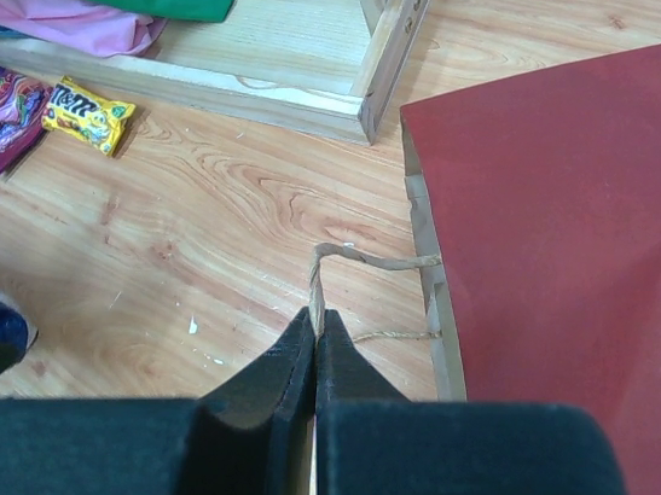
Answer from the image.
In this image, is the surface at (439, 172) over 0.1 m away from the camera? Reply YES or NO.

YES

In this image, is the surface at (324, 79) over 0.2 m away from the camera? Reply YES or NO.

YES

In this image, is the surface at (236, 236) over 0.2 m away from the camera? Reply YES or NO.

YES

